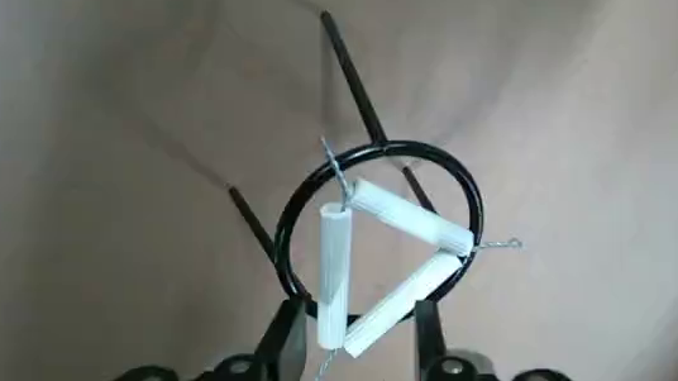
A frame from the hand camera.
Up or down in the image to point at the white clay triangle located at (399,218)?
up
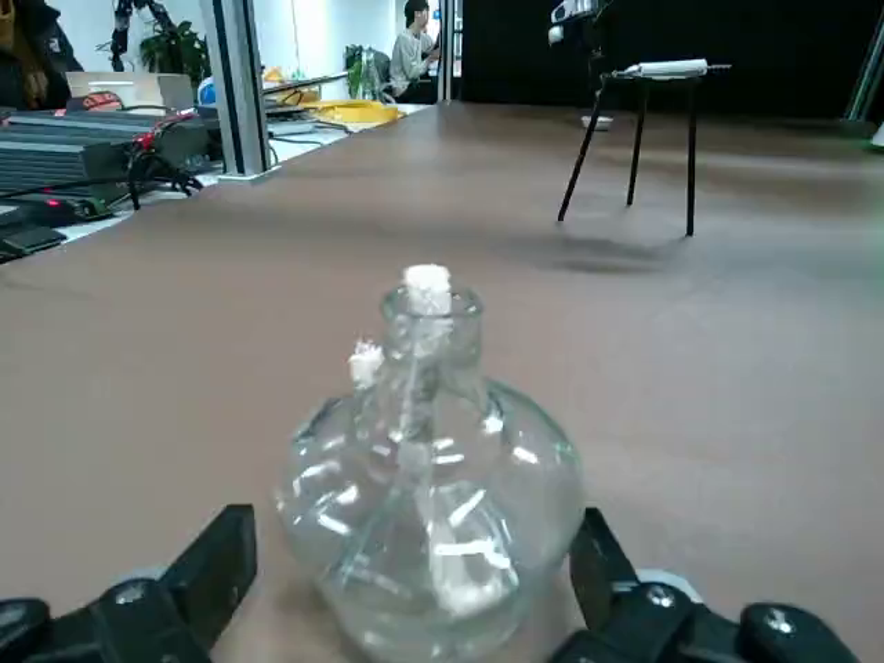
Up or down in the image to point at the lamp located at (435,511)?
up
